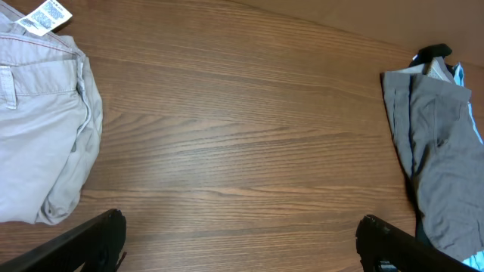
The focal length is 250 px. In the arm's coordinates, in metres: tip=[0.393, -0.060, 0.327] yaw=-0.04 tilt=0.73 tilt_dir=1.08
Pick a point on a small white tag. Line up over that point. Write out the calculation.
Small white tag: pixel (51, 15)
Going straight down, the gripper lands at: (167, 191)
Offset right in the picture ≈ -0.185 m
Offset up in the picture ≈ 0.259 m
Picture right, in the arm's axes = (cos(yaw), sin(yaw)) = (cos(-0.04), sin(-0.04)) = (0.999, -0.040)
Picture up, in the arm's axes = (-sin(yaw), cos(yaw)) = (0.040, 0.999)
Move = offset right × picture right + offset up × picture up = -0.185 × (0.999, -0.040) + 0.259 × (0.040, 0.999) = (-0.174, 0.266) m
New position = tip + move = (0.393, -0.060) + (-0.174, 0.266) = (0.219, 0.206) m
Length of the move = √((-0.174)² + 0.266²) = 0.318 m
Lined up before the move (within 0.02 m)? 0.318 ≥ 0.02, so no
